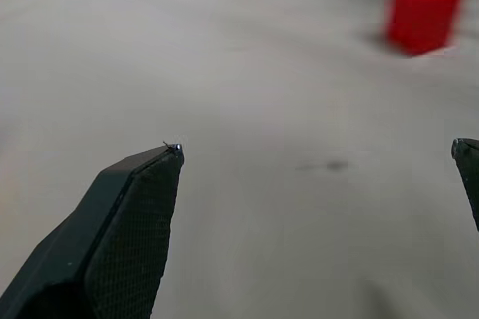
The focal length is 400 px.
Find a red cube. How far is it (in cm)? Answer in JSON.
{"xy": [423, 12], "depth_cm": 21.8}
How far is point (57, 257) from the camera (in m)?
0.058
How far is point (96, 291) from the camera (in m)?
0.058
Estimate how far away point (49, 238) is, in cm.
6.2
